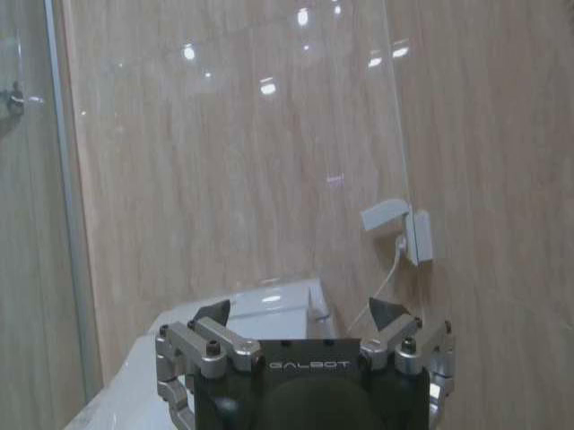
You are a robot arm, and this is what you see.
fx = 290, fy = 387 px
Need the farther of the spot at pixel (405, 381) and the spot at pixel (517, 198) from the camera.
The spot at pixel (517, 198).
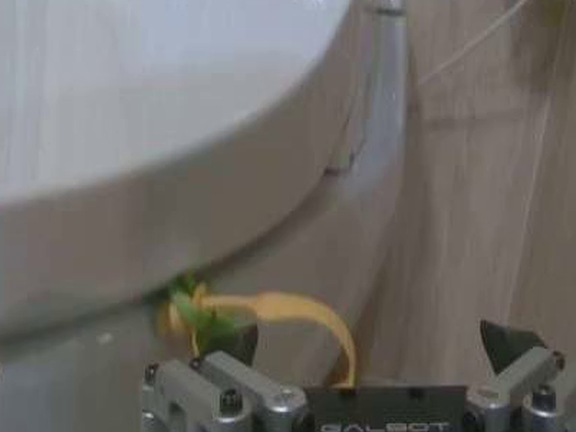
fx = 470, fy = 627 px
Need the farther of the spot at pixel (414, 346) and the spot at pixel (346, 119) from the camera.
The spot at pixel (414, 346).
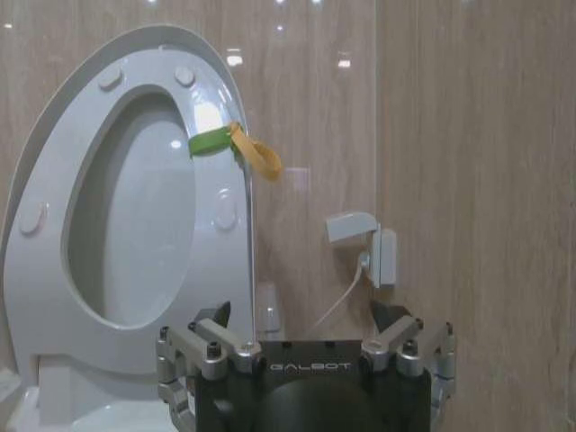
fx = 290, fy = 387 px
Need the farther of the spot at pixel (130, 362) and the spot at pixel (40, 87) from the camera.
The spot at pixel (40, 87).
